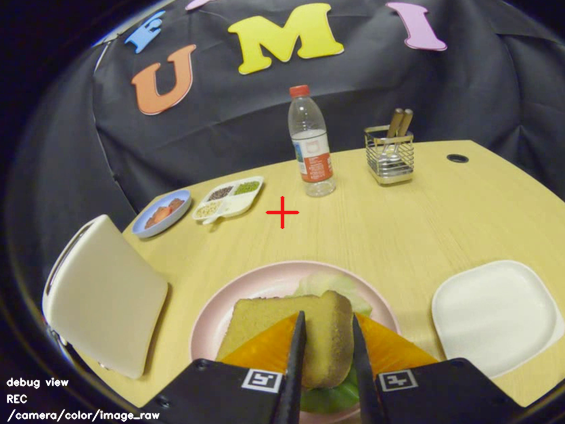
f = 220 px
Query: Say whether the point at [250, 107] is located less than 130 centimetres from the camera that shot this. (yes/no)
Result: Yes.
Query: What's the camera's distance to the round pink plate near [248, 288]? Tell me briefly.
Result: Approximately 24.3 centimetres.
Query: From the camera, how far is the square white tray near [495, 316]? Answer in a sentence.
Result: It's about 10.6 centimetres away.
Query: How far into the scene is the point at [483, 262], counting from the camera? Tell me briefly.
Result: Somewhere near 16.8 centimetres.
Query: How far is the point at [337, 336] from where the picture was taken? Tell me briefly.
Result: Roughly 11.1 centimetres from the viewpoint.
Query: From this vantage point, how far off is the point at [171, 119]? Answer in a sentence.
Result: I'd estimate 69.2 centimetres.
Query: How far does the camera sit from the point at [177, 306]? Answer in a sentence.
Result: I'd say 26.5 centimetres.
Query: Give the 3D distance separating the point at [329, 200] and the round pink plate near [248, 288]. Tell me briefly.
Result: 24.0 centimetres
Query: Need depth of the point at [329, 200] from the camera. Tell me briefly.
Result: 39.9 centimetres.
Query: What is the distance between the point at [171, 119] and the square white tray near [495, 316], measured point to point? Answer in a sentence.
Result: I get 102.5 centimetres.
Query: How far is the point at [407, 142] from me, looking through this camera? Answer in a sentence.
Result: It's 32.9 centimetres away.
